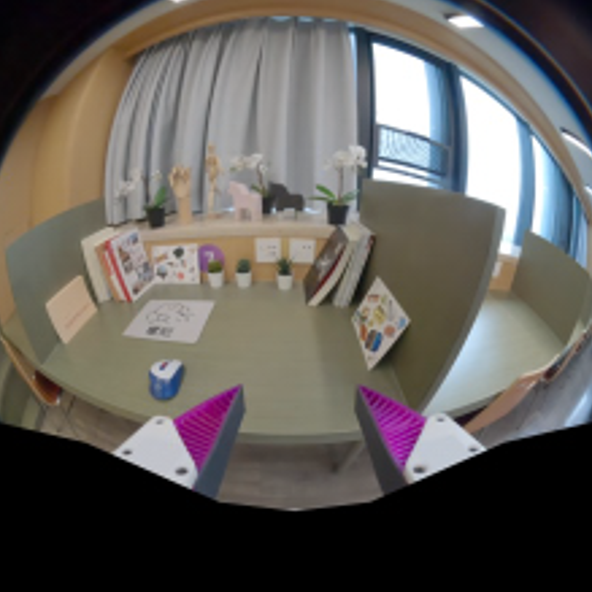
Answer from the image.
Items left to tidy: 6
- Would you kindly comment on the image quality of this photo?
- The photo is brightly lit but rather low in resolution, with strong fisheye distortion and black edges.
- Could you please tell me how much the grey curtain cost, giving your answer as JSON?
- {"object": "grey curtain", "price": null, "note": "The price can't be told from the photo."}
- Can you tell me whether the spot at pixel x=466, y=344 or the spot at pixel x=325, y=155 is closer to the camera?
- the spot at pixel x=466, y=344
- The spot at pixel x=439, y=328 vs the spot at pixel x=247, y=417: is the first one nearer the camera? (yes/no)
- yes
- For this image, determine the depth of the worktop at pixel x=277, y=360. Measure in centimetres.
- 52.4 cm
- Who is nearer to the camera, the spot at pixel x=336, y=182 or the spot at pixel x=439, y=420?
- the spot at pixel x=439, y=420
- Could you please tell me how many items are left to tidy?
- There are 6 items left to tidy.
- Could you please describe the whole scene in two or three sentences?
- A green desk with partitions stands in front of a ledge and a grey curtain, with windows to the right. Books, small potted plants, printed boards and a blue and white object are on the desk, while white flowers and decorative figures line the ledge. Two gripper fingers with magenta ridged pads reach in from the bottom of the view.
